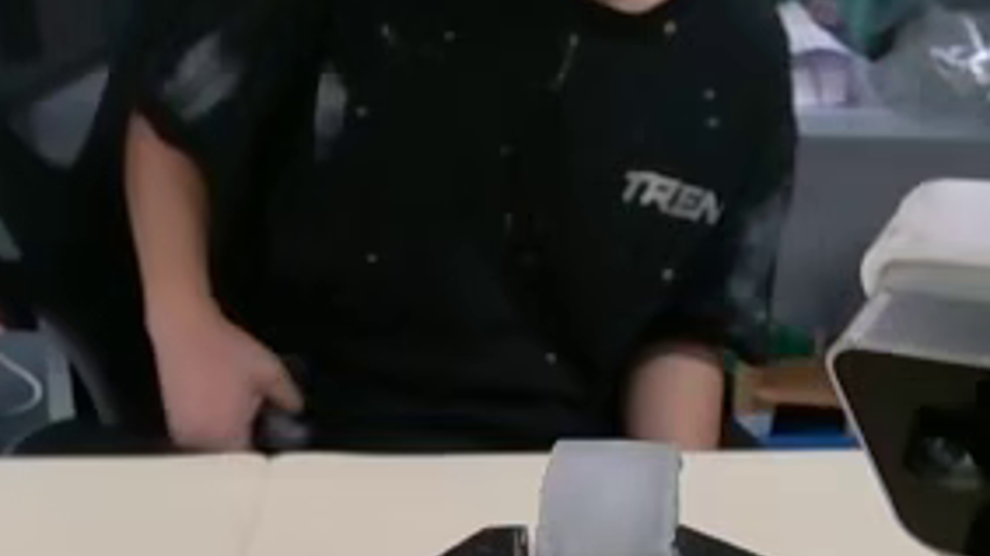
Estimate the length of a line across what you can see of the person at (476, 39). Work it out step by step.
Real size ~ 42.0 cm
Endpoints: (171, 41), (784, 37)
Size in pixels = sqrt((784 - 171)**2 + (41 - 37)**2) = 613 px
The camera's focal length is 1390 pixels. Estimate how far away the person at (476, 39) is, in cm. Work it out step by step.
Depth = focal length * real size / size in pixels = 1390 * 42.0 / 613 = 95.2 cm
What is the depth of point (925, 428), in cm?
16.8
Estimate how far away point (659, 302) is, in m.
0.983
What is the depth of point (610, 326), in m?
0.986
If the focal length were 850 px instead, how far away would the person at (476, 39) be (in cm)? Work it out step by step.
Depth = focal length * real size / size in pixels = 850 * 42.0 / 613 = 58.2 cm
